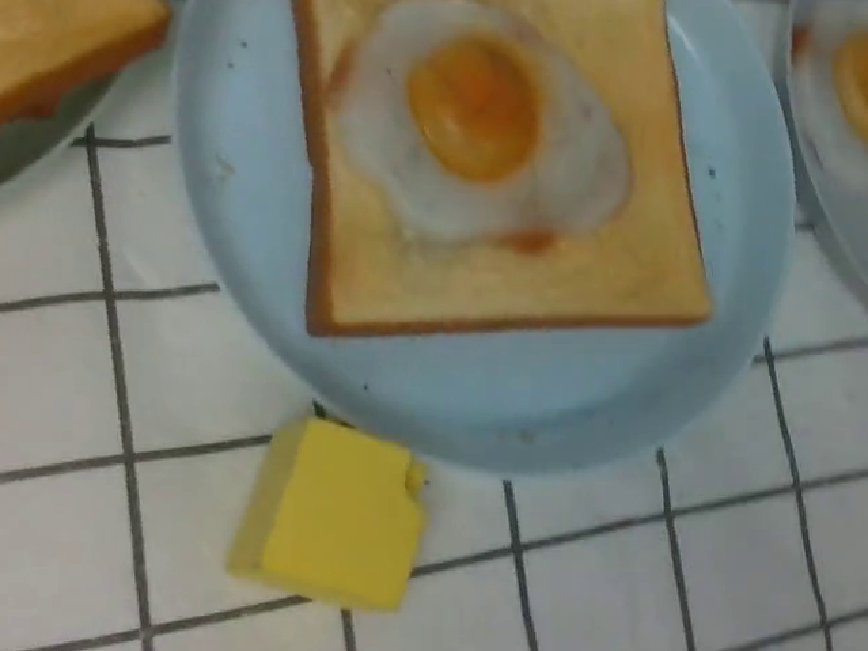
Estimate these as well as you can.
Is the breadth of the yellow cube smaller than 7.4 centimeters? (Y/N)
Y.
